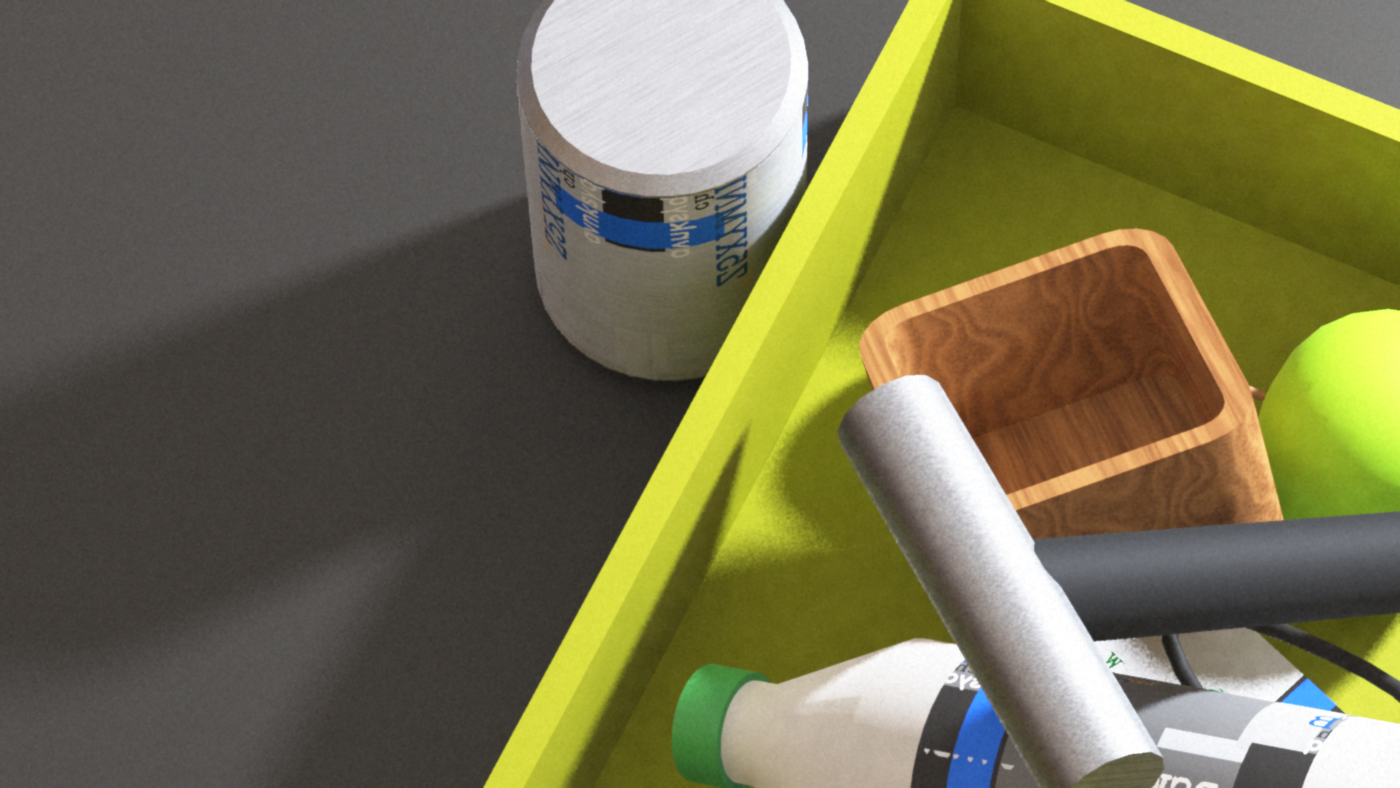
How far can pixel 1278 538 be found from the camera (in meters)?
1.105

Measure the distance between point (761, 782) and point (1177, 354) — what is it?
0.159 m

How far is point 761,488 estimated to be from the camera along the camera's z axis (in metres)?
1.257

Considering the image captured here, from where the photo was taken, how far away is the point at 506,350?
128.0cm

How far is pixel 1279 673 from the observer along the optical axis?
121.0 centimetres

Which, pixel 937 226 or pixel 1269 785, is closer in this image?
pixel 1269 785

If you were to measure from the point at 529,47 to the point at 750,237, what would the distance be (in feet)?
0.249

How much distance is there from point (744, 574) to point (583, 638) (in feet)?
0.315

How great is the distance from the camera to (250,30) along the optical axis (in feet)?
4.355

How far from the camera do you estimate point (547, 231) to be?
123.0 cm

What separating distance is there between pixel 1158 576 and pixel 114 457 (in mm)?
325

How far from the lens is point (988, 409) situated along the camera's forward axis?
1223mm

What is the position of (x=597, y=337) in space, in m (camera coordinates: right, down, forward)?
(-0.027, -0.015, 1.259)

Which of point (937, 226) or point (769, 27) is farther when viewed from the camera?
point (937, 226)

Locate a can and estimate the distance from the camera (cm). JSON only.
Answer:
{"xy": [659, 169], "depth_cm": 117.8}

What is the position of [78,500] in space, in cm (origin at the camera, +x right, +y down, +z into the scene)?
(-16.6, 2.9, 126.2)

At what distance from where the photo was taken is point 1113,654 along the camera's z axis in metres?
1.213
